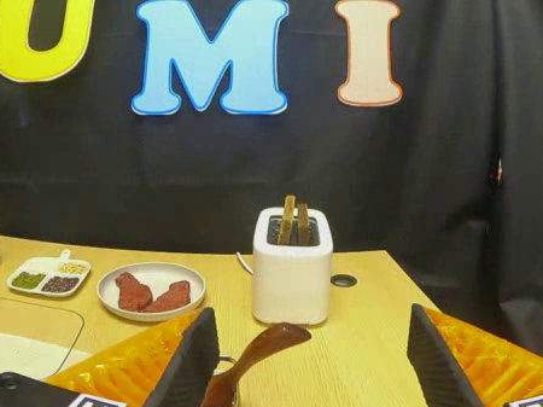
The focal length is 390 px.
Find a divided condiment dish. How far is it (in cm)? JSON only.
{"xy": [48, 275], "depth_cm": 61.6}
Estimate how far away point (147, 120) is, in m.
0.852
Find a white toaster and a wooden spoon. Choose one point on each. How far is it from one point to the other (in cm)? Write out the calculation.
White toaster: at (291, 272), depth ≈ 56.3 cm
Wooden spoon: at (250, 350), depth ≈ 29.7 cm
Gap across the image ≈ 2.4 cm
Depth gap = 56.3 - 29.7 = 26.6 cm
Straight-line distance = sqrt(gap across the image^2 + depth gap^2) = sqrt(2.4^2 + 26.6^2) = 26.7 cm
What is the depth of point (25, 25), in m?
0.704
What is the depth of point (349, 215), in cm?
98.0
